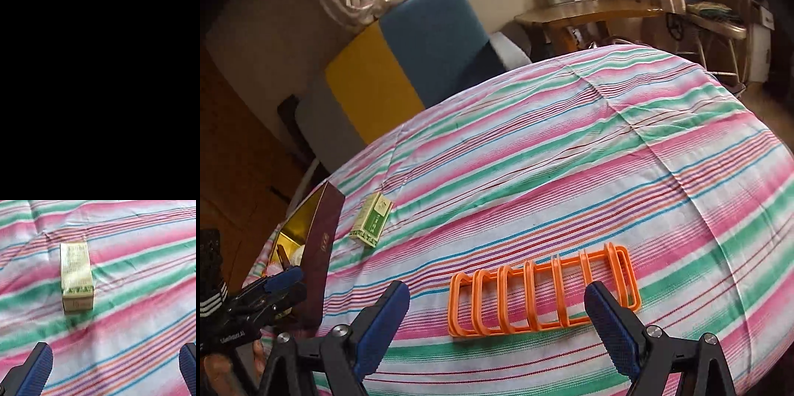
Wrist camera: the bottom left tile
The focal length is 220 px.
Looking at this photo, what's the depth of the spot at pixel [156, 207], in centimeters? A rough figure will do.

The depth is 34 cm.

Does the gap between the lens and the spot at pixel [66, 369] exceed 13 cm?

Yep.

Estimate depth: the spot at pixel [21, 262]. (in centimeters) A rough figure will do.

Around 24 cm.

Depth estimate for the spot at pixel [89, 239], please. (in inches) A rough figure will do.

About 11 in from the camera.

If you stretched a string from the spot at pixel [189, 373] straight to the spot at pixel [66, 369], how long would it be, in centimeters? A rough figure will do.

12 cm

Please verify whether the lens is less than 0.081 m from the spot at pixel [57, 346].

Nope.

